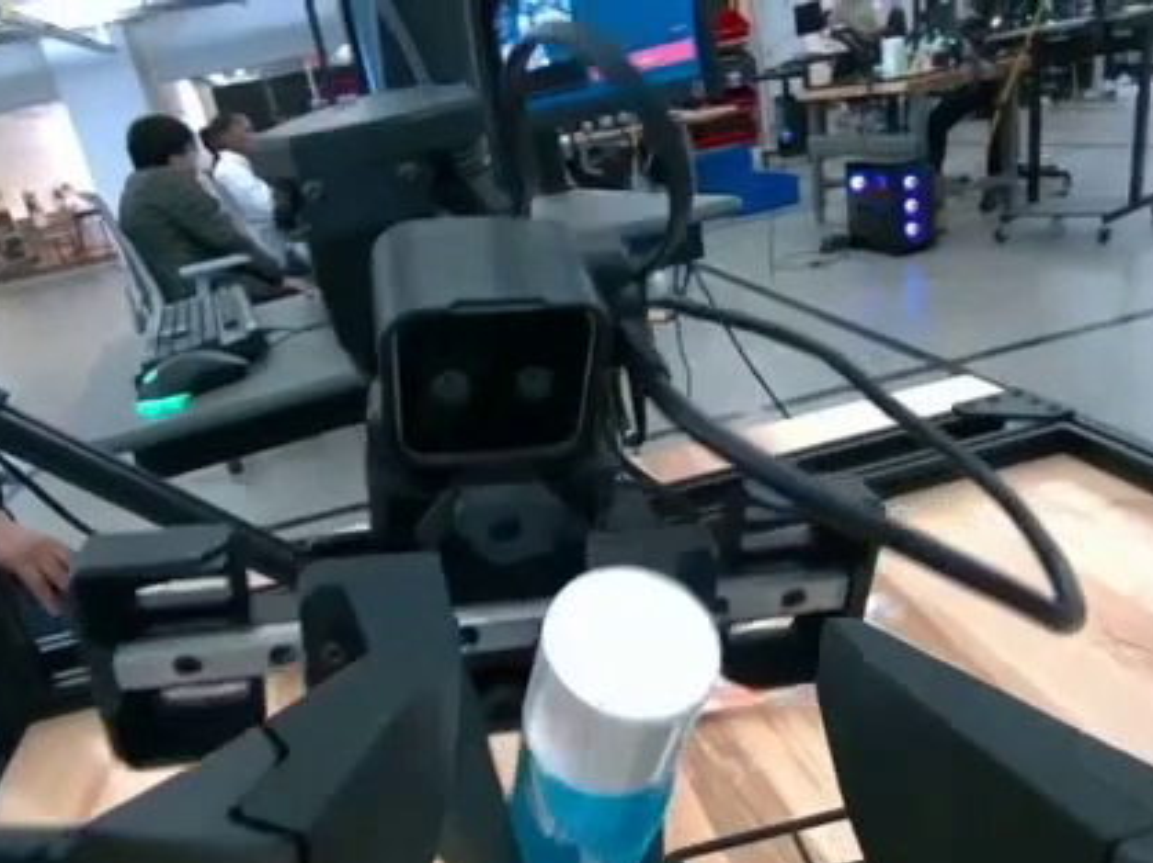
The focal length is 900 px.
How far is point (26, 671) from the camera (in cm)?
55.1
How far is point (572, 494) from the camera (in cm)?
21.2
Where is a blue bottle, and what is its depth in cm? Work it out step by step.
Position in the image: (624, 674)
Edges: (522, 746), (666, 802)
Size in the image = √((666 - 522)² + (802 - 746)²) = 155 px
Actual size ≈ 2.1 cm
Depth = focal length · actual size / size in the image = 900 · 2.1 / 155 = 12.2 cm
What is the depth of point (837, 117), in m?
5.166
